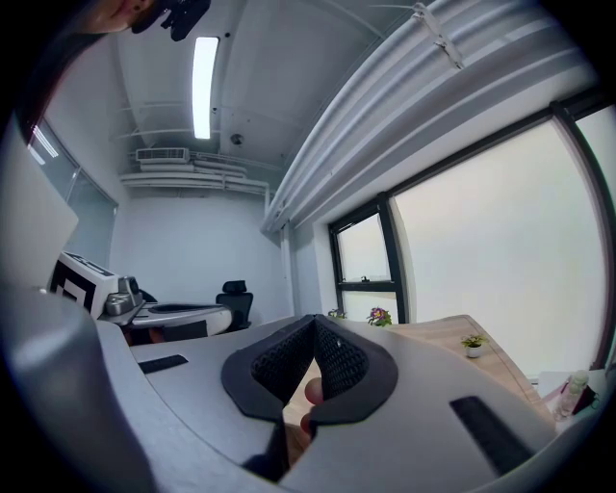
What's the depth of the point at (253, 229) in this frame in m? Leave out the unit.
2.59
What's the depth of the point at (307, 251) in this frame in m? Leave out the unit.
2.10
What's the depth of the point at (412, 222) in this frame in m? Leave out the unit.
1.11
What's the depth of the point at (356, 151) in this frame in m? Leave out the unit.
1.04
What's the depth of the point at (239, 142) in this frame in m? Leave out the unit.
1.67
